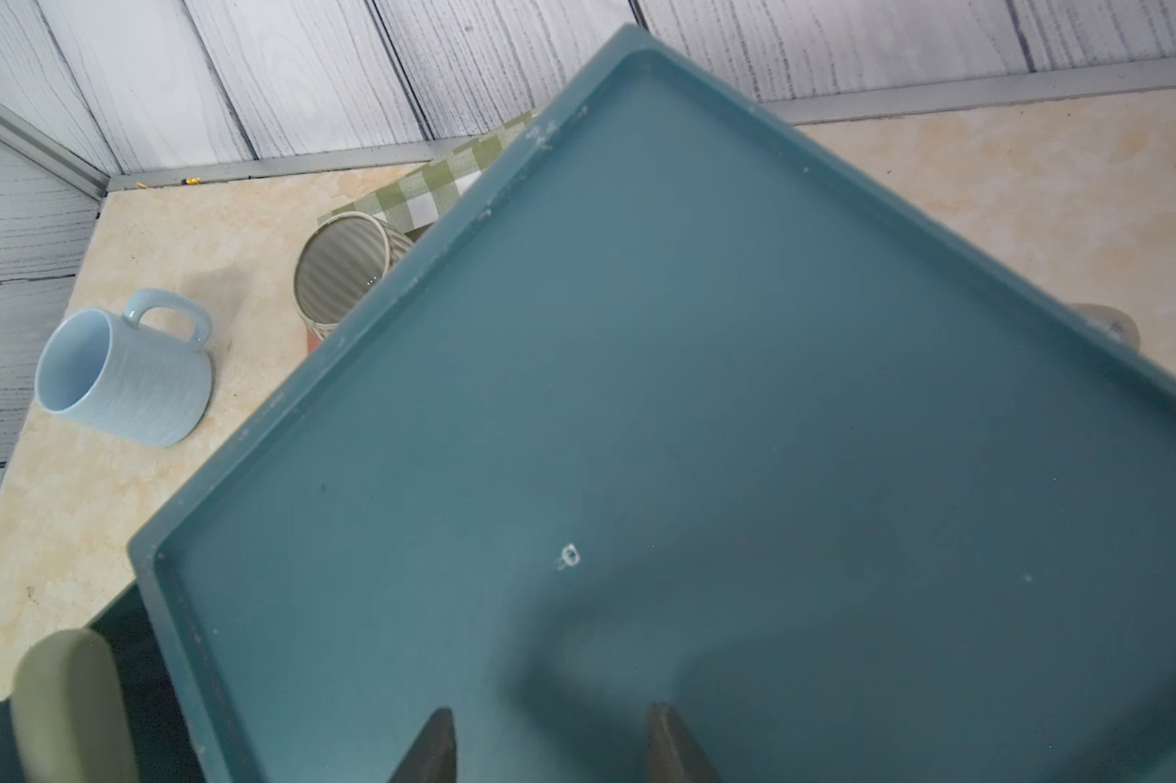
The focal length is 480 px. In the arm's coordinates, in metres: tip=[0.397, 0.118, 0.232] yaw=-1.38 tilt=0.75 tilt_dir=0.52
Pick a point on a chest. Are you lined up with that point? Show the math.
Chest: at (696, 431)
Spot straight below the gripper: (570, 706)
Gap right in the picture ≈ 0.028 m
Gap up in the picture ≈ 0.055 m
Picture right, in the arm's axes = (cos(yaw), sin(yaw)) = (cos(-1.38), sin(-1.38)) = (0.190, -0.982)
Picture up, in the arm's axes = (-sin(yaw), cos(yaw)) = (0.982, 0.190)
Move = gap right · picture right + gap up · picture up = 0.028 · (0.190, -0.982) + 0.055 · (0.982, 0.190) = (0.059, -0.017) m
Goal = tip + move = (0.397, 0.118) + (0.059, -0.017) = (0.456, 0.101) m
Distance to move = √(0.059² + (-0.017)²) = 0.061 m
Lined up (within 0.02 m)? 0.061 ≥ 0.02, so no
